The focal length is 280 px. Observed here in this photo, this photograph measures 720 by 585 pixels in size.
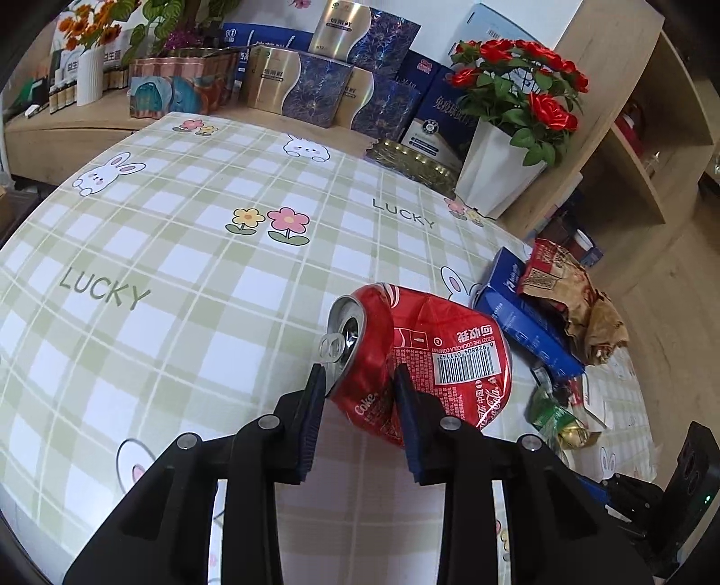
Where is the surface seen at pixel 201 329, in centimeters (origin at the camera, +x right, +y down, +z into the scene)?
(-10.2, 2.0, 16.0)

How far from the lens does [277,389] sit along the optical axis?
6.21 inches

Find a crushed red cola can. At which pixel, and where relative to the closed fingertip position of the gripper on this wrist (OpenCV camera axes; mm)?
(432, 356), offset (38, -6, 4)

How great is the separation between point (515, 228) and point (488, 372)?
1.783ft

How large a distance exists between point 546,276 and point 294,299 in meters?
0.248

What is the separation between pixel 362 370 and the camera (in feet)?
0.358

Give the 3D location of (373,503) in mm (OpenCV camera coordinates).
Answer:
(9, 122, 133)

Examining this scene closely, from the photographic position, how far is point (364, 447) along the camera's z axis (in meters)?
0.154

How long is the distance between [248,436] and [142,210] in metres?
0.244

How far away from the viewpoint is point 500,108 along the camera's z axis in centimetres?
37.0

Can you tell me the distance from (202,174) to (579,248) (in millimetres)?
838

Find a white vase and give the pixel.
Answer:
(90,77)

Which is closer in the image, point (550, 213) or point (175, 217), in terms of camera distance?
point (175, 217)

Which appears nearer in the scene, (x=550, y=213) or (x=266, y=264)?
(x=266, y=264)

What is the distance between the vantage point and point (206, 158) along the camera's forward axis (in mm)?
275

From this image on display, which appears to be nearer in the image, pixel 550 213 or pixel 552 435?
pixel 552 435

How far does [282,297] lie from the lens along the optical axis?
0.656 ft

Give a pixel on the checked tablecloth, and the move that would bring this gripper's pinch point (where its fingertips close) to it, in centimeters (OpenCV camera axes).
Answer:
[180, 252], offset (-14.1, -7.2, 5.5)

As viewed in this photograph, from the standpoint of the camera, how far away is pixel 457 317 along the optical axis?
5.81 inches

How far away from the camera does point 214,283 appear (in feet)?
0.602
